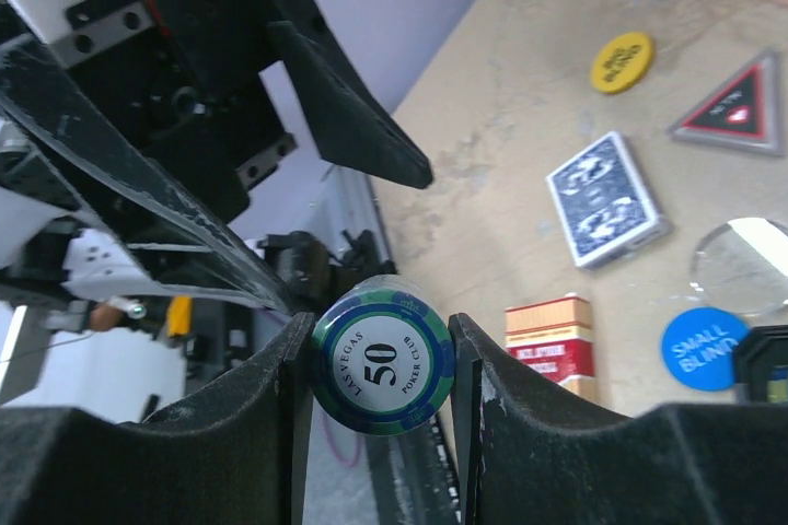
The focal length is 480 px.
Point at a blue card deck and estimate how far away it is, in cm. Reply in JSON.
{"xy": [613, 221], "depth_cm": 33.7}
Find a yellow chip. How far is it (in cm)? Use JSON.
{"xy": [626, 55], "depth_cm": 37.9}
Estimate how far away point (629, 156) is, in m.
0.34
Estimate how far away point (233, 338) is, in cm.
83.4
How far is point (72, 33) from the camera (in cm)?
16.7
